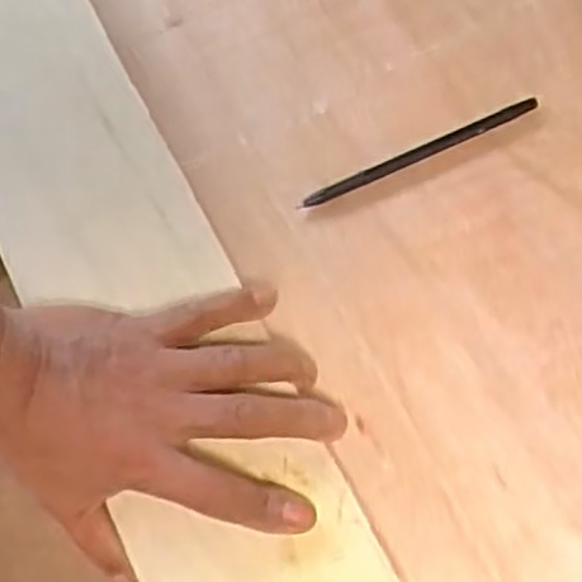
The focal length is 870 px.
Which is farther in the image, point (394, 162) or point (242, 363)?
point (394, 162)

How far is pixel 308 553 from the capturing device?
38.0 centimetres

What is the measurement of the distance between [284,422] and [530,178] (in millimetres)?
183

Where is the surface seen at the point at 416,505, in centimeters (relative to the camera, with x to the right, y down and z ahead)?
(5.4, 9.4, 40.1)

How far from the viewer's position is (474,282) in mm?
433

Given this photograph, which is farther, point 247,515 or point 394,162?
point 394,162

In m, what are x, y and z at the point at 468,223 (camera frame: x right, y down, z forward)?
(0.087, -0.034, 0.440)

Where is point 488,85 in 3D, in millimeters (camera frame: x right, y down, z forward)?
(104, -110, 468)

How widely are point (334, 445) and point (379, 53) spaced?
21.4cm

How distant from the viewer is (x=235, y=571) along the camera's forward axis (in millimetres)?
380

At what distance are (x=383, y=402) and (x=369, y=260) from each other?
7.0cm

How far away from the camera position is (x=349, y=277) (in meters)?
0.44

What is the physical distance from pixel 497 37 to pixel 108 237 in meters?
0.24

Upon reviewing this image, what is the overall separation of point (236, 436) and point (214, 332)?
0.159ft

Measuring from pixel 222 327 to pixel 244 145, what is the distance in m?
0.11

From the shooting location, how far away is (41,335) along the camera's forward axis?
374 millimetres

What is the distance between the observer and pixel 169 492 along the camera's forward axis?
0.37 metres

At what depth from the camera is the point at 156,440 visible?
368 millimetres

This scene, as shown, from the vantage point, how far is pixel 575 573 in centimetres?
39.6

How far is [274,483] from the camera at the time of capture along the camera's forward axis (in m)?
0.39
